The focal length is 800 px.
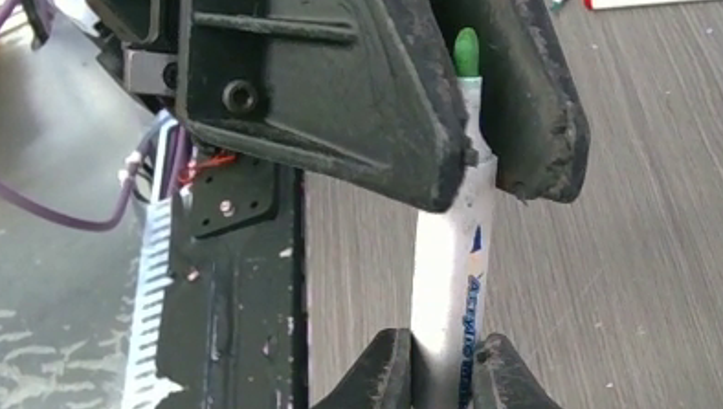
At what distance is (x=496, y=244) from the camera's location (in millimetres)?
465

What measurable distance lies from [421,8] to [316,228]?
0.420m

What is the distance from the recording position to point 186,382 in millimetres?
513

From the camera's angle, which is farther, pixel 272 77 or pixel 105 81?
pixel 105 81

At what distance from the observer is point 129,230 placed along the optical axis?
62.9 cm

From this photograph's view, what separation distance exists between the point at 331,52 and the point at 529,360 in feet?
1.004

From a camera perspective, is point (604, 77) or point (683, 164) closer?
point (683, 164)

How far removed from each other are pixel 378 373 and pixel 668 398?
0.295 meters

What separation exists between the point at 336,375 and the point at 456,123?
37.0 centimetres

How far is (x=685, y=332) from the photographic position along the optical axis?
1.245ft

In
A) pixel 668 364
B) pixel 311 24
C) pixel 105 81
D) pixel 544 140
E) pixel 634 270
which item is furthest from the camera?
pixel 105 81

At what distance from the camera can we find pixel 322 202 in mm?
553

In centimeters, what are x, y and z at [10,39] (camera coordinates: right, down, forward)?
(-37.5, -17.7, 91.5)

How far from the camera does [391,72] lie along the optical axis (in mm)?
125

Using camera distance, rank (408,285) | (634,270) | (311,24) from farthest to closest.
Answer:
(408,285) → (634,270) → (311,24)

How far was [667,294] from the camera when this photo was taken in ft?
1.298

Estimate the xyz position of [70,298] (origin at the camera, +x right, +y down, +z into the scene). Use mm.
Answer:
(-214, 71, 616)

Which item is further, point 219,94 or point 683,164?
point 683,164

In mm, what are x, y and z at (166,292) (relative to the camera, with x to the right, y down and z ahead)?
(-134, 62, 569)

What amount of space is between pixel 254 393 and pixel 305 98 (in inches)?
14.29

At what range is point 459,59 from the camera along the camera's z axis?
0.135m

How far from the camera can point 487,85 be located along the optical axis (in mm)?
135

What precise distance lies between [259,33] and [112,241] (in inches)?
19.71
